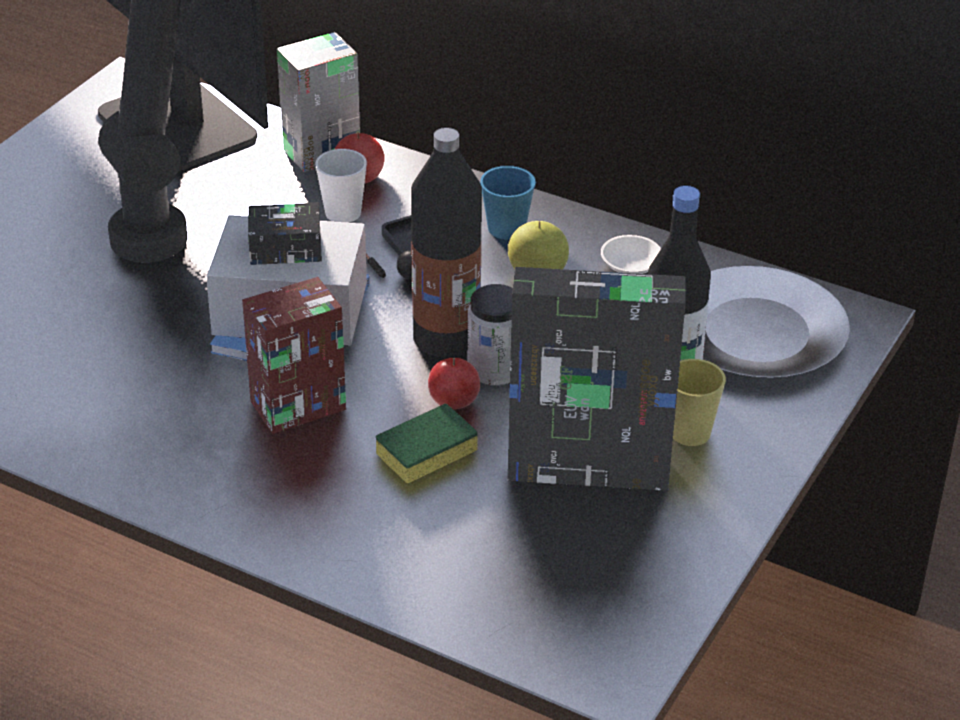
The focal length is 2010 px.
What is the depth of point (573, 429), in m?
2.350
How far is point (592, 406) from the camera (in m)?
2.326
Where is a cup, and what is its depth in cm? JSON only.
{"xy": [697, 401], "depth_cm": 240.5}
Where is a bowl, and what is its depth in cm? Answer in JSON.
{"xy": [629, 253], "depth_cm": 276.5}
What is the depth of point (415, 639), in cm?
220.8
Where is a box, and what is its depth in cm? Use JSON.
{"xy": [317, 97], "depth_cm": 285.6}
